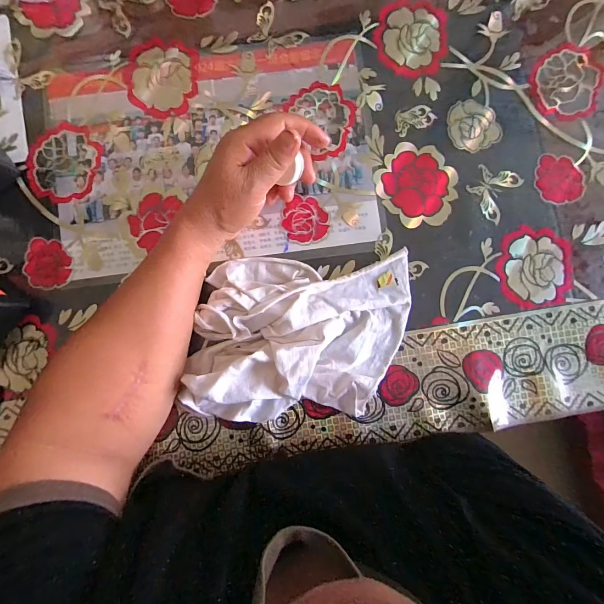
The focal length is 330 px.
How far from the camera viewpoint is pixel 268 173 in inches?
9.43

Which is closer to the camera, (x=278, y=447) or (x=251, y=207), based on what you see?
(x=251, y=207)

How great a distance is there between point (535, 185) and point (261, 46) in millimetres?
297

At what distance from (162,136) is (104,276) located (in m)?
0.145

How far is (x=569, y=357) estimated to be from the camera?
0.990 feet

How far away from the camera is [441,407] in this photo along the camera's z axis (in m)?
0.298

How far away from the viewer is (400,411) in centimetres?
29.9

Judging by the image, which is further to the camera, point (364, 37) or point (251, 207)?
point (364, 37)

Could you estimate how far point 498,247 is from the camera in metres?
0.307

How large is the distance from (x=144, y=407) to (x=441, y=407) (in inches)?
10.01

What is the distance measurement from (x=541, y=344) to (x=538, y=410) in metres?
0.060

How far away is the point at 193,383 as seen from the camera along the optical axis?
26.1 centimetres

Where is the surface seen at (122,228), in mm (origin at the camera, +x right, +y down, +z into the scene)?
(-171, -70, 310)

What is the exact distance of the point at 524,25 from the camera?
32.2cm

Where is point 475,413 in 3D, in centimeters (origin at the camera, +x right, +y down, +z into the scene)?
(15.7, 10.0, 29.4)

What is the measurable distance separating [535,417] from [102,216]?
1.462ft

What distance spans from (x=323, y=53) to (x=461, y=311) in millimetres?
283

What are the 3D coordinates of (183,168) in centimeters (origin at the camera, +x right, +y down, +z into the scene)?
(-11.5, -12.9, 31.4)

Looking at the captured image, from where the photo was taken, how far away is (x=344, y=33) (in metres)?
0.320

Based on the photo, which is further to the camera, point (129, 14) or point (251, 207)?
point (129, 14)

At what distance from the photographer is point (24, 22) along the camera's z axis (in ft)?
1.037
